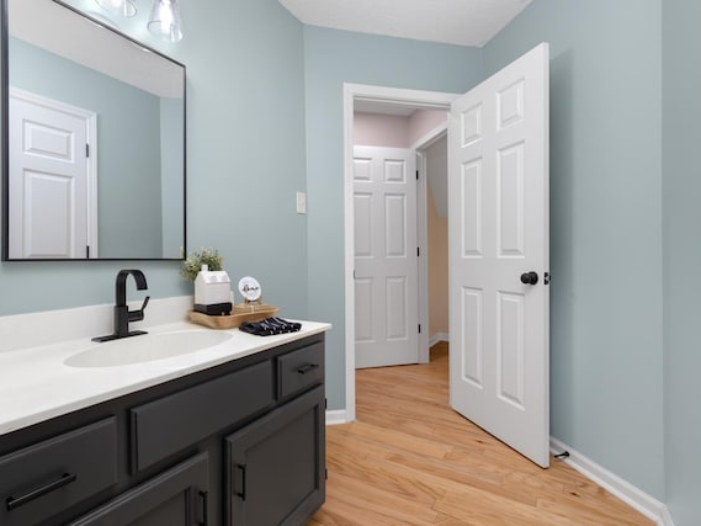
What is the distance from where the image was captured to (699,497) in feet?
4.10

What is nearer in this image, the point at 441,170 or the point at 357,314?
the point at 357,314

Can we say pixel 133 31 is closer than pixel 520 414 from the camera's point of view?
Yes

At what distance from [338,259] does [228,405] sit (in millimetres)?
1361

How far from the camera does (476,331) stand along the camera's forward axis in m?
2.28

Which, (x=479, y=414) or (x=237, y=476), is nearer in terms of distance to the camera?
(x=237, y=476)

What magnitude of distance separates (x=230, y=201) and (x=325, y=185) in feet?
2.20

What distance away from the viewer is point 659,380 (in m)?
1.46

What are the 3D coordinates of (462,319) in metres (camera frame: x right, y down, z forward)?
(0.70, 0.36, 2.40)

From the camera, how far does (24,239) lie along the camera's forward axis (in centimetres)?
105

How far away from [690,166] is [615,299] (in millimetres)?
590

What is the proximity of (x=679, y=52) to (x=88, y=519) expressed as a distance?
6.91 feet

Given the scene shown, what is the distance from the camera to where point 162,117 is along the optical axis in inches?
57.4

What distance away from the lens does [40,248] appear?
1.09m

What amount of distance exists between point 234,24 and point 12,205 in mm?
1274

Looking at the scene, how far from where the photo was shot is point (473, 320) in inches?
90.3

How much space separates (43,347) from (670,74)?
7.32ft

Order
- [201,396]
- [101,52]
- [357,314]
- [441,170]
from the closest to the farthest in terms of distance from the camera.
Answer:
[201,396], [101,52], [357,314], [441,170]

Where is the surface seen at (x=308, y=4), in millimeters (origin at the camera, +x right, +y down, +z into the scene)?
(-230, -1408, 2048)

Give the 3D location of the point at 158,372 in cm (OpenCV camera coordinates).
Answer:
(-43, 24, 82)

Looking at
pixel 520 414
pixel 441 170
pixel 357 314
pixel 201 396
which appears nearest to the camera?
pixel 201 396

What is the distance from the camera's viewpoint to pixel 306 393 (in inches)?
52.8

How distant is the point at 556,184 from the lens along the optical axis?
1.96 meters
